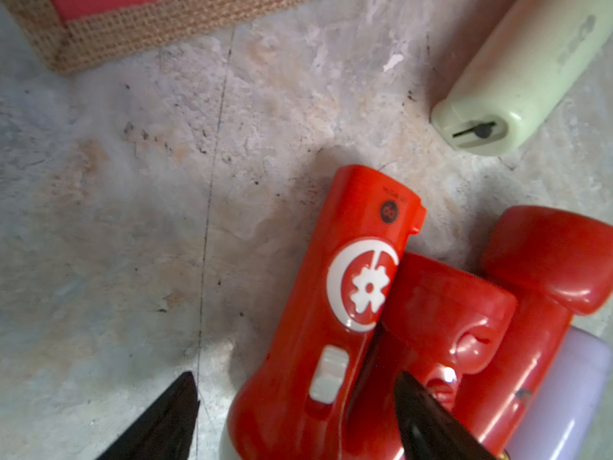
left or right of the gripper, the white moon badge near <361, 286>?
Right
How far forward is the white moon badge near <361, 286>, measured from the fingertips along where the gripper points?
13 millimeters
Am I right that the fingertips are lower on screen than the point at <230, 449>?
No
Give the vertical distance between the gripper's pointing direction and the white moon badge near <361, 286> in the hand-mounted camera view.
30 millimeters up
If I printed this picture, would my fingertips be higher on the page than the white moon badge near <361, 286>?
No
